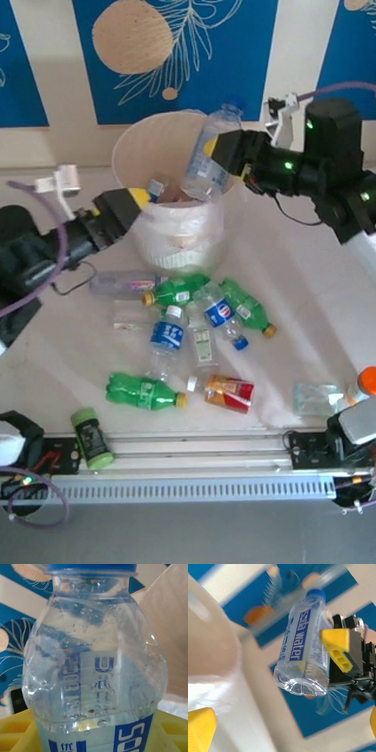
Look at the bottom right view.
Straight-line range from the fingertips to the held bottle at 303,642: 10 centimeters.
